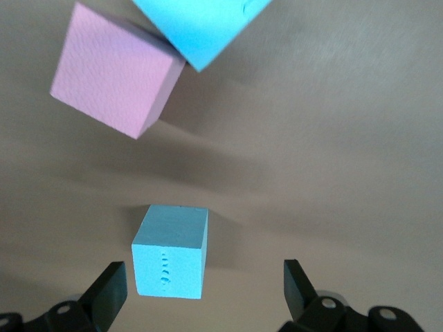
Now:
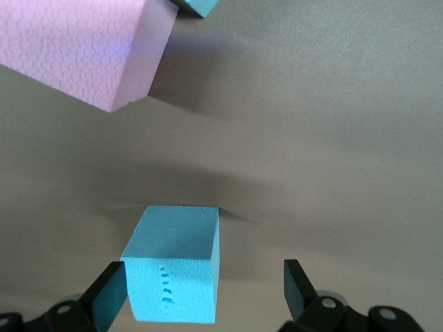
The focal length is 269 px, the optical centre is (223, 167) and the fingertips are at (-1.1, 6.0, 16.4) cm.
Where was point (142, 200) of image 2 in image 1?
[147, 201]
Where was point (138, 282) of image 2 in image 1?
[143, 264]
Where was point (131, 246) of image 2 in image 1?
[139, 236]
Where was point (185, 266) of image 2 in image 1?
[180, 253]
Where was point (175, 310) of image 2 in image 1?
[170, 287]
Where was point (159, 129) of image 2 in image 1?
[165, 145]
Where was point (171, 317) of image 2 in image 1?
[166, 293]
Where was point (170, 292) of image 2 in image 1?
[168, 273]
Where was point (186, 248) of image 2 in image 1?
[182, 239]
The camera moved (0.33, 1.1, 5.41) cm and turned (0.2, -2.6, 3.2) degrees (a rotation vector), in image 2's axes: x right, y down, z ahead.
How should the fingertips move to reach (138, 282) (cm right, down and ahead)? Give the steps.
Same point in image 1: (143, 264)
Lens distortion: small
Without the rotation = (143, 264) rotated by (-0.2, 2.6, -3.2) degrees = (161, 268)
Parallax in x = 161 - 138 = 23 px
Pixels from centre = 161 - 223 = -62 px
Depth = (focal length × move right - pixels from centre × move ahead) / parallax = (269 × 0.33 - (-62) × 5.41) / 23 = (88.77 - (-335.42)) / 23 = 424.19 / 23 = 18.4 cm
Right of the camera ≈ -5.9 cm
Down from the camera ≈ 8.0 cm
Offset = (right, down, depth) - fingertips = (-5.9, 8.0, 18.4) - (-1.1, 6.0, 16.4) = (-4.8, 2.0, 2.0) cm
Would the fingertips close on that exact spot? no
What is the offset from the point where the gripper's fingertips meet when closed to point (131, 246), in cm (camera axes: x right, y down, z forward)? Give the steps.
Same point in image 1: (139, 236)
Lens distortion: small
Without the rotation = (139, 236) rotated by (-0.2, 2.6, -3.2) degrees = (156, 240)
Parallax in x = 156 - 131 = 25 px
Pixels from centre = 156 - 223 = -67 px
Depth = (focal length × move right - pixels from centre × move ahead) / parallax = (269 × 0.33 - (-67) × 5.41) / 25 = (88.77 - (-362.47)) / 25 = 451.24 / 25 = 18.0 cm
Right of the camera = (x - centre x) × depth / focal length = (131 - 223) × 18.0 / 269 = -6.2 cm
Down from the camera = (y - centre y) × depth / focal length = (246 - 167) × 18.0 / 269 = 5.3 cm
Offset = (right, down, depth) - fingertips = (-6.2, 5.3, 18.0) - (-1.1, 6.0, 16.4) = (-5.1, -0.7, 1.6) cm
Would the fingertips close on that exact spot? no
